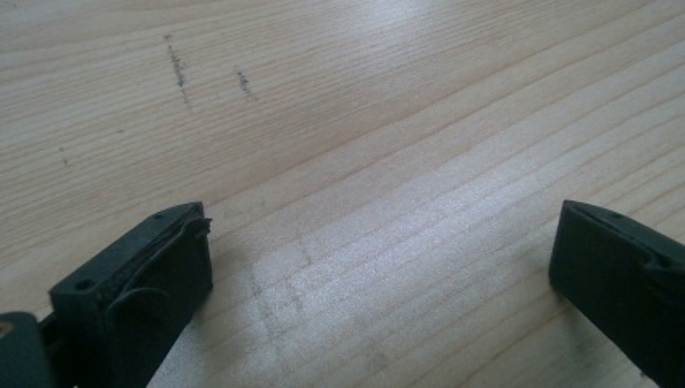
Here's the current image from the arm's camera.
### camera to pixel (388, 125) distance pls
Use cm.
About 12.1 centimeters

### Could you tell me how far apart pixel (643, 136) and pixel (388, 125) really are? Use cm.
About 8.7 centimeters

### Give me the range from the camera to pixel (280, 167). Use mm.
About 113 millimeters

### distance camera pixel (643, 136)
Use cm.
About 11.9 centimeters

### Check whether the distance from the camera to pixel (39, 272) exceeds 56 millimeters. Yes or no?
Yes

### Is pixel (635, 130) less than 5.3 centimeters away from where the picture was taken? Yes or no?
No

